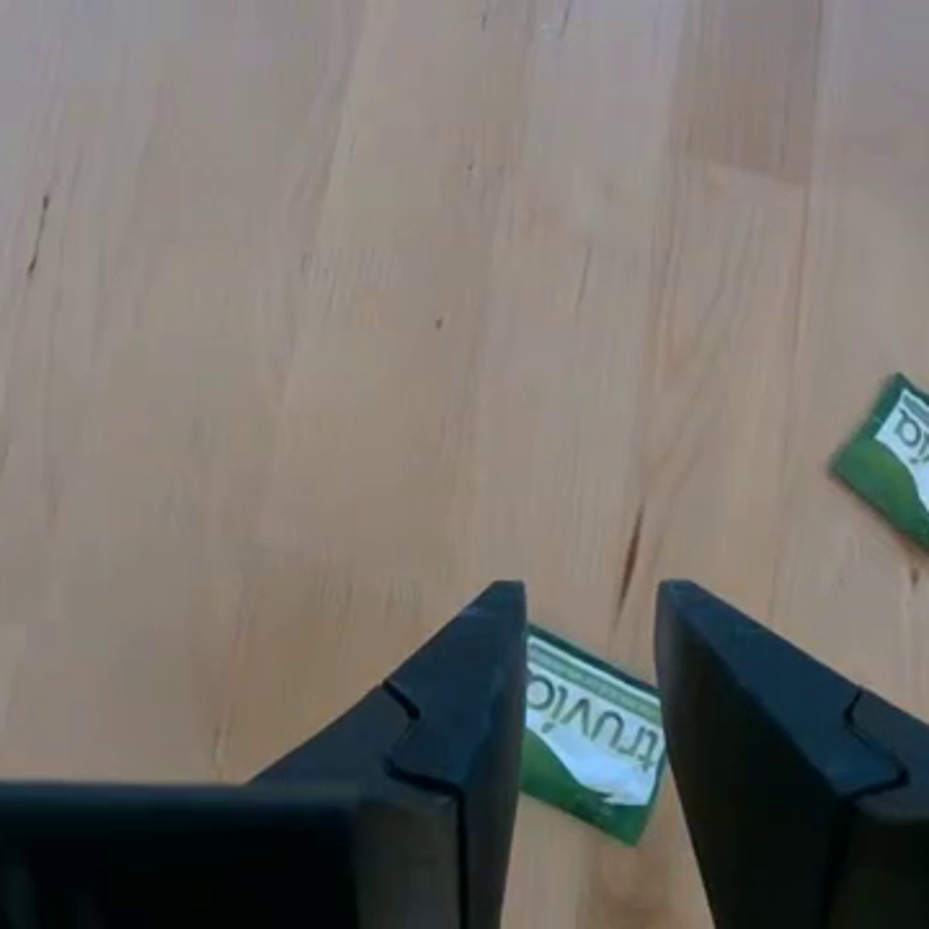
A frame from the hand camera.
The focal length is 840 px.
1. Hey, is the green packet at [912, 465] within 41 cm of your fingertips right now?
Yes
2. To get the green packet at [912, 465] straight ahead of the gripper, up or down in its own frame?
Down
